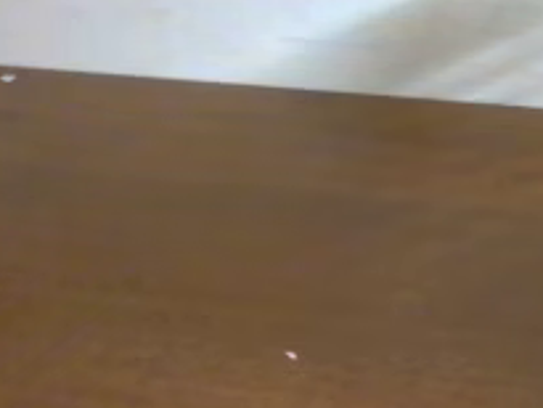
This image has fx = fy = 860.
What is the distance between the camera and the spot at column 300, row 14? -> 639 millimetres
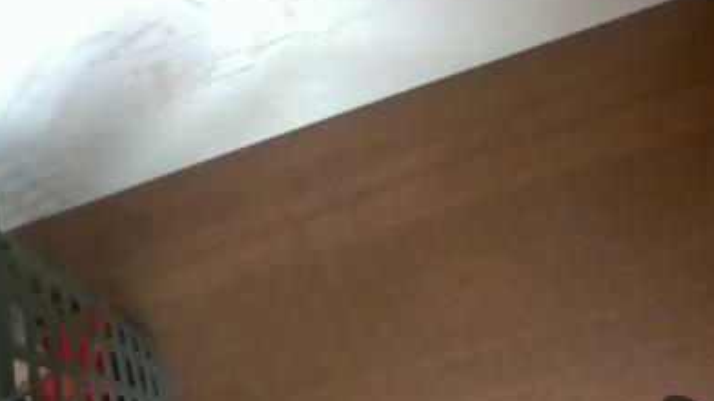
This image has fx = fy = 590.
What is the distance between the camera and the spot at column 665, row 92? -> 575 millimetres
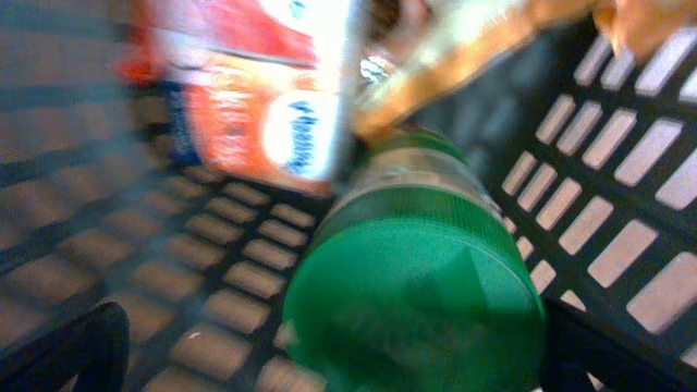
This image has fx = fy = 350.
What is the distance between the camera and the spot at column 564, row 338? -> 77 millimetres
